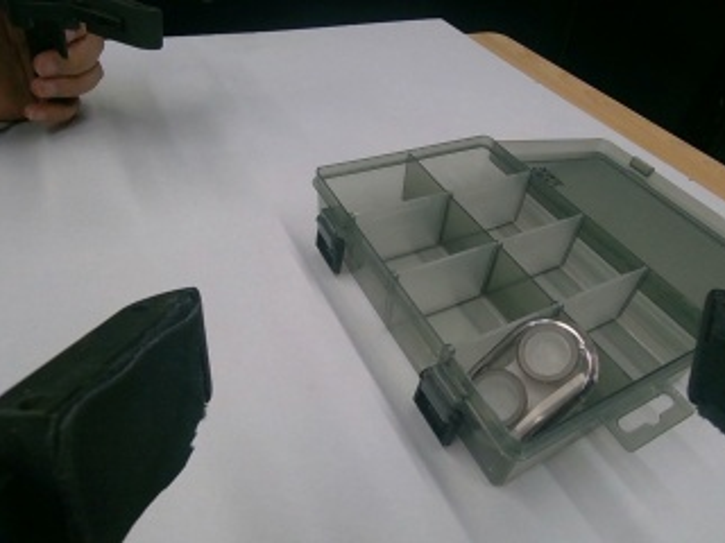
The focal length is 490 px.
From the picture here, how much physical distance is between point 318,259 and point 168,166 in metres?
0.143

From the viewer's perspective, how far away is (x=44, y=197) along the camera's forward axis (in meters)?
0.328

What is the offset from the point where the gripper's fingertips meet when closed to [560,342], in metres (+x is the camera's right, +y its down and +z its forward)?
(0.069, 0.025, 0.099)

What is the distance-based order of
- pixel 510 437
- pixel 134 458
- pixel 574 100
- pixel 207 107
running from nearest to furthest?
1. pixel 134 458
2. pixel 510 437
3. pixel 207 107
4. pixel 574 100

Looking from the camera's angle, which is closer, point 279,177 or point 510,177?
point 510,177

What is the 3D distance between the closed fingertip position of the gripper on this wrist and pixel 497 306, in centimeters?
17.3

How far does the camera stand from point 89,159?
1.186 feet

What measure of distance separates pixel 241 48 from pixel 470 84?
23.8cm

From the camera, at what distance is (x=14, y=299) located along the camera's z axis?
268mm

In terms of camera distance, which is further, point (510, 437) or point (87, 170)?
point (87, 170)

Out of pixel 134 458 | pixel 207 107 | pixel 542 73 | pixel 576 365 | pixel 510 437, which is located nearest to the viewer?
pixel 134 458

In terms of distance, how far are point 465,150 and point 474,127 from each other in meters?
0.114

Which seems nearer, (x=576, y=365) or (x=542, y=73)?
(x=576, y=365)

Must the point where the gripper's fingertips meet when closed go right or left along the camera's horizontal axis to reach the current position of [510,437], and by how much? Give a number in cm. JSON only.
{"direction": "right", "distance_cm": 3.7}

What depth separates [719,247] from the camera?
322mm

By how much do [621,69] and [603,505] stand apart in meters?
1.405

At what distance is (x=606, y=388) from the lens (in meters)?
0.200

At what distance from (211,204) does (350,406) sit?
175 millimetres

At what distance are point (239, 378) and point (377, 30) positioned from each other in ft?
1.623

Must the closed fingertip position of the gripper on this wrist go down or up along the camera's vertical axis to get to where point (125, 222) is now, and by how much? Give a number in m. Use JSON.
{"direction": "up", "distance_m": 0.037}

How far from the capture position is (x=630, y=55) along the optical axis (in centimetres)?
125.0

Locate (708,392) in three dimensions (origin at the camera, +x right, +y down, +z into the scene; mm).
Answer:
(58, 21, 78)

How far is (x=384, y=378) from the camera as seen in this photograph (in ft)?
0.794

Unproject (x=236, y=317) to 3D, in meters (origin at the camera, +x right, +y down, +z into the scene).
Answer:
(-0.065, 0.024, 0.265)

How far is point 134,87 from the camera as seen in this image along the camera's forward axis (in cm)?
44.1

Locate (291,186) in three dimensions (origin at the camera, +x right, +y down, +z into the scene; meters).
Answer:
(-0.050, -0.060, 0.354)

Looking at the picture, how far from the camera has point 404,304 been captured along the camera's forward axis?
228 millimetres
